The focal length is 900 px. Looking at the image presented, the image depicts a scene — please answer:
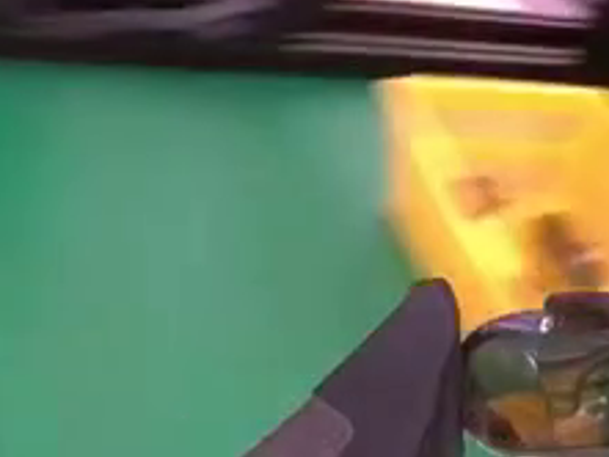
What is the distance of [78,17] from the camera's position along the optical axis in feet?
1.456

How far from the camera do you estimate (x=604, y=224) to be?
39.4cm

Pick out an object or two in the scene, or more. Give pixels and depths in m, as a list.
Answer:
- small dark glassy trinket (552, 384): 0.090 m

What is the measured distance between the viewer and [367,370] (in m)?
0.082

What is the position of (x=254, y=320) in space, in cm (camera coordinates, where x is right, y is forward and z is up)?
(-1.7, 33.4, -3.3)

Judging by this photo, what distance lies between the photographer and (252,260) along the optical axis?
0.361 m

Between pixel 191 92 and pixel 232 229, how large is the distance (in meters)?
0.106

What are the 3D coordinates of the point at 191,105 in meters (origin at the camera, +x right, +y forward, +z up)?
(-0.052, 0.441, 0.059)

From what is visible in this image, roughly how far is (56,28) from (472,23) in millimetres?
222

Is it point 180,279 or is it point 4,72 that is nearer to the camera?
point 180,279

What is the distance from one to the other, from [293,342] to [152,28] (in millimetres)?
202

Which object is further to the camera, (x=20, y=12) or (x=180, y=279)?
(x=20, y=12)

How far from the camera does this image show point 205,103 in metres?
0.445

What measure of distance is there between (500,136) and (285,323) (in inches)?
5.63

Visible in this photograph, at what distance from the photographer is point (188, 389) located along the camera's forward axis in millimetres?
303

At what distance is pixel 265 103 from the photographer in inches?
17.99

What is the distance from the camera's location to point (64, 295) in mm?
326
